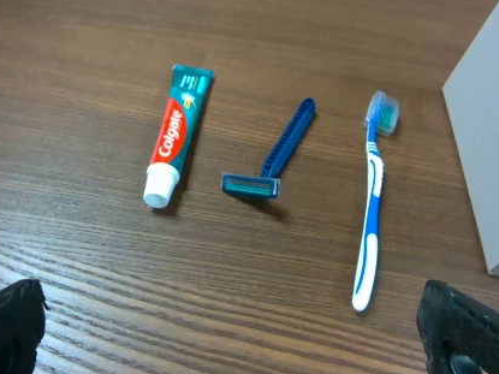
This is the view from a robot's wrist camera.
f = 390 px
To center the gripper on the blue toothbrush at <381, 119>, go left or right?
Right
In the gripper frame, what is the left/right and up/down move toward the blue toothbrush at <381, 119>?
118 mm to the right, then 36 mm down
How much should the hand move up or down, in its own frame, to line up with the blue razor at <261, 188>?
57 mm down
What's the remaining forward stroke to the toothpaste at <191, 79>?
Approximately 248 mm
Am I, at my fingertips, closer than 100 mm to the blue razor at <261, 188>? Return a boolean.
False
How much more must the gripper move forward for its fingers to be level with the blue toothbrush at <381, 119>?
Approximately 224 mm
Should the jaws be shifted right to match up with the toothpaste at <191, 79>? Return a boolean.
False
